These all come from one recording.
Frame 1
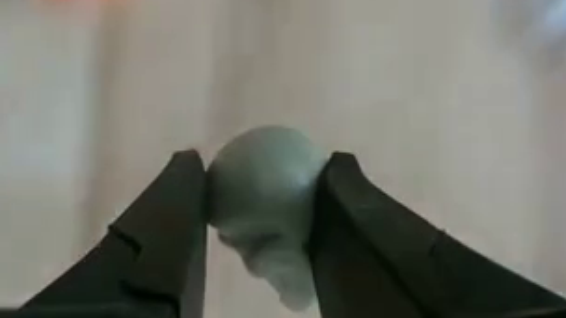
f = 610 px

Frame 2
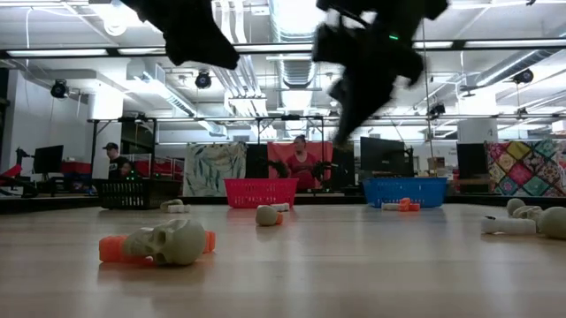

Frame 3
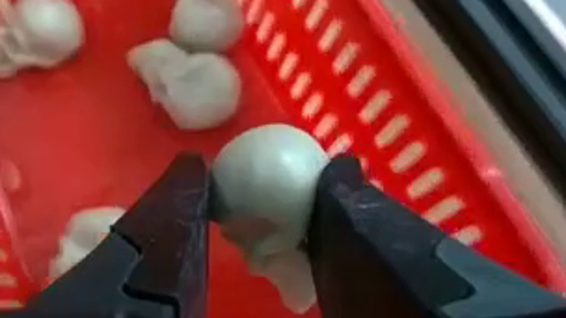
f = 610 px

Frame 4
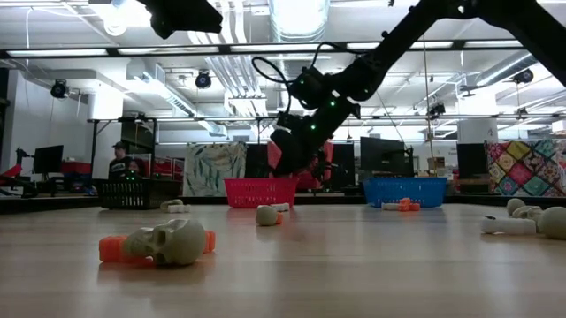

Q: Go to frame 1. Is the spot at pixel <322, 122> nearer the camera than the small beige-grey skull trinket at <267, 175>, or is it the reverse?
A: The small beige-grey skull trinket at <267, 175>
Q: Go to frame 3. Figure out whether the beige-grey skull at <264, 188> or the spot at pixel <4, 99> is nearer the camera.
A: The beige-grey skull at <264, 188>
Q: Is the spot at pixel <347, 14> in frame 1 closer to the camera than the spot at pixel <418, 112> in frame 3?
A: No
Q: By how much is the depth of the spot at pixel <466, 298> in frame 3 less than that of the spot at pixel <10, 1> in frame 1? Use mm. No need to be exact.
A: 121 millimeters
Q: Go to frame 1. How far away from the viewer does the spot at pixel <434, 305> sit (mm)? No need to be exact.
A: 64 millimeters
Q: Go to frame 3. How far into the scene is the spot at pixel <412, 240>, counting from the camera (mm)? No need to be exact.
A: 78 millimeters
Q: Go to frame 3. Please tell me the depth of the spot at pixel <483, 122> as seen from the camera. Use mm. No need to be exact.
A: 195 millimeters
